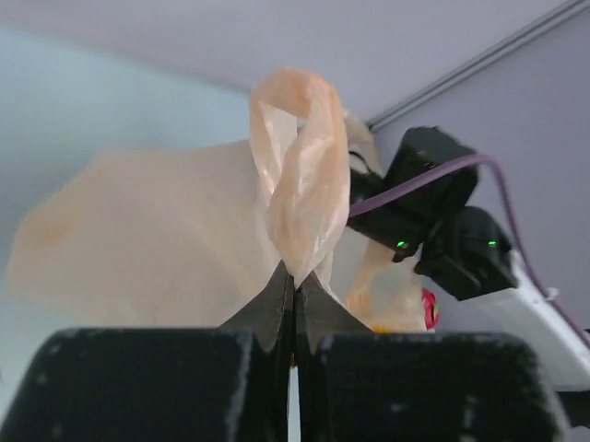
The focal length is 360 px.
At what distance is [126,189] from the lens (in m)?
0.456

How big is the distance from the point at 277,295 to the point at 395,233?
263 millimetres

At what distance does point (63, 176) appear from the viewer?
0.421 meters

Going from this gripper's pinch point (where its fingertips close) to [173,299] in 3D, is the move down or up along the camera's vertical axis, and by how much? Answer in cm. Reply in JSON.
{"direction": "down", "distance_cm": 7.2}

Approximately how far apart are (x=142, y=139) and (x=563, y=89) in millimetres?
875

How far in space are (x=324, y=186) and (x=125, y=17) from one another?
0.500 meters

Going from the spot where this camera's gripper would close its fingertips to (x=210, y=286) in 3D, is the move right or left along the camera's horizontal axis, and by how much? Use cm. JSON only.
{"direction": "left", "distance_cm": 10.4}

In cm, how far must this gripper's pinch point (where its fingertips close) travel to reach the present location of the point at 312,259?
3.0

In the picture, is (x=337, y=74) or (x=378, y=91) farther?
(x=378, y=91)

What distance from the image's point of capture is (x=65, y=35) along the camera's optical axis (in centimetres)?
47.6

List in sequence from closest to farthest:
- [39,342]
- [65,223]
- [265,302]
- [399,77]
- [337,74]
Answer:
[265,302]
[39,342]
[65,223]
[337,74]
[399,77]

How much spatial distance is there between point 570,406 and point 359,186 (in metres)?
0.346

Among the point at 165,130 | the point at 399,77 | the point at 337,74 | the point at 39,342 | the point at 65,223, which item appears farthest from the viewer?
the point at 399,77

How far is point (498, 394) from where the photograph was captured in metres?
0.031

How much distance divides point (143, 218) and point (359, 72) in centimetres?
58.1

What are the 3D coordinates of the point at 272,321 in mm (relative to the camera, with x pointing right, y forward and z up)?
(-6, 85, -23)

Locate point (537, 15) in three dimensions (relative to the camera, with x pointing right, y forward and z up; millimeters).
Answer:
(529, 787, 461)

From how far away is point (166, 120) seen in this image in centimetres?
55.5

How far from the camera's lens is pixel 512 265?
13.59 inches

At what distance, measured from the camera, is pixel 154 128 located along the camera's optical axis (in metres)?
0.535

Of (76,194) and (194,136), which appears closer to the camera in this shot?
(76,194)

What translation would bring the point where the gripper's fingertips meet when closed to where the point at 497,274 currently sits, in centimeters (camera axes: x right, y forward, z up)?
(18.6, 18.1, -2.9)

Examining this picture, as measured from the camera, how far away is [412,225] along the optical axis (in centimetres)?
34.0

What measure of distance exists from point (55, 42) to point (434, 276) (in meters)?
0.550

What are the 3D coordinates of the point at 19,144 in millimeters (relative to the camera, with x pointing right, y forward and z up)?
(-313, 400, 90)

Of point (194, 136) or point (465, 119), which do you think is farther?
point (465, 119)

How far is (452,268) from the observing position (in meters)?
0.330
